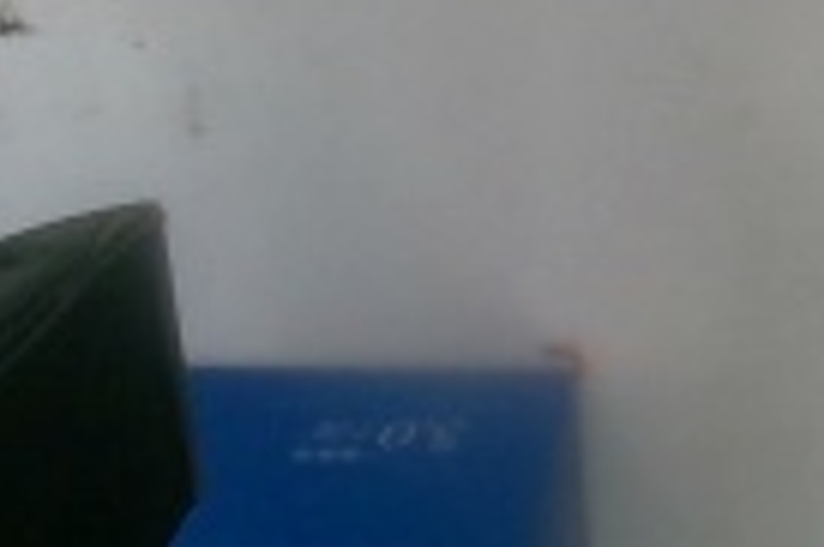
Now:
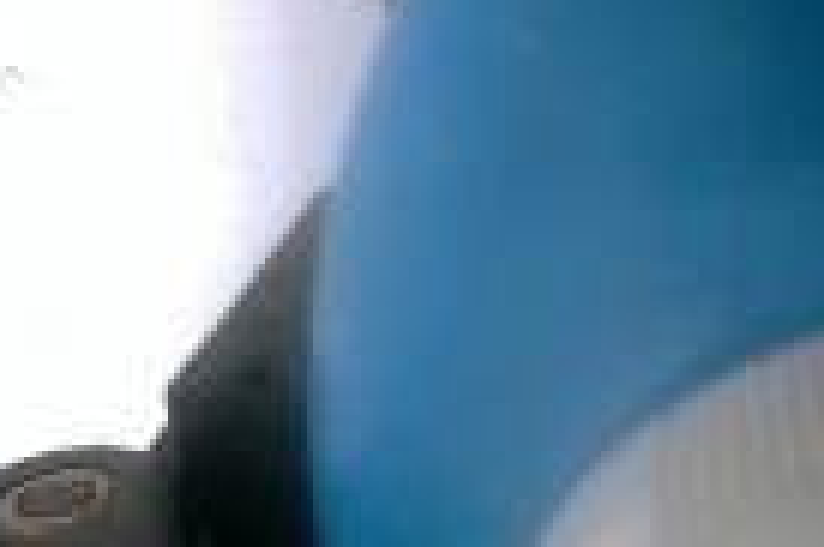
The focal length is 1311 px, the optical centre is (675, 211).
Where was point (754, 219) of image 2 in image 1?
out of view
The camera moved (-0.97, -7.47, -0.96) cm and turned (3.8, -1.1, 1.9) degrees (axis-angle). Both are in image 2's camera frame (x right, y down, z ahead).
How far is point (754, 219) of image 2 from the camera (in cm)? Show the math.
Match in image 1: out of view, so can't triangulate
Depth ~ 7.6 cm
